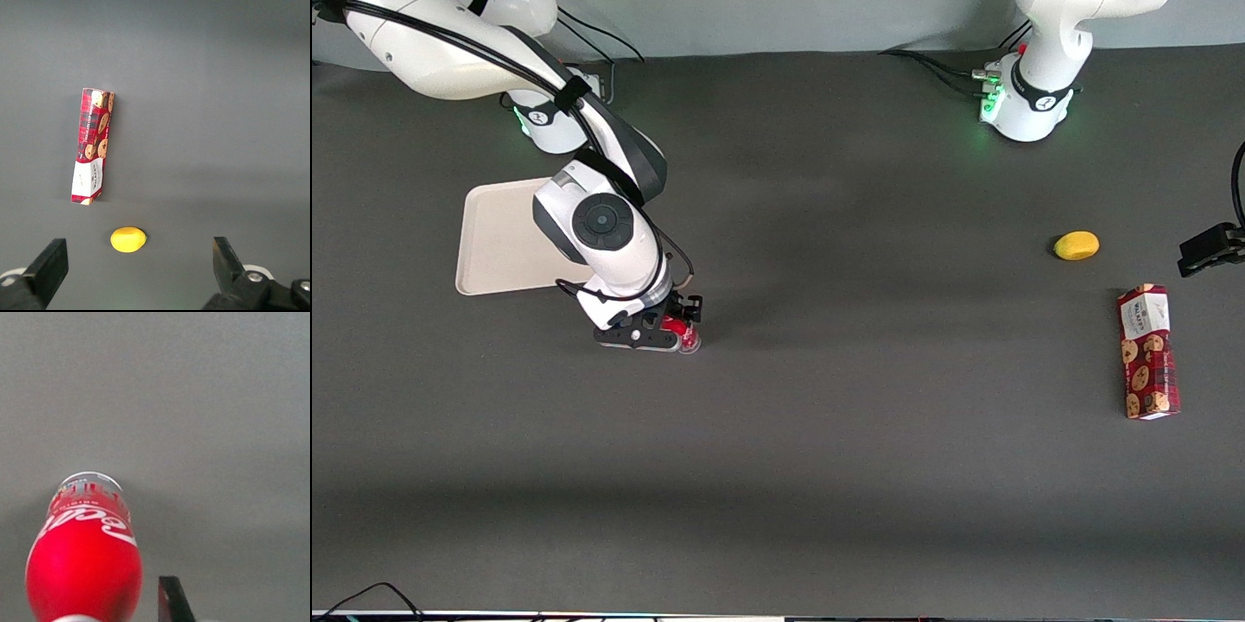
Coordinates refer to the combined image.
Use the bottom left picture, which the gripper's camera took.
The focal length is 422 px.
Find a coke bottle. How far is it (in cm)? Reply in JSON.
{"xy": [83, 597], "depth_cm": 14.3}
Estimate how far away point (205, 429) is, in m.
0.287
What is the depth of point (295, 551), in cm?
30.0
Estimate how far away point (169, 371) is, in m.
0.281
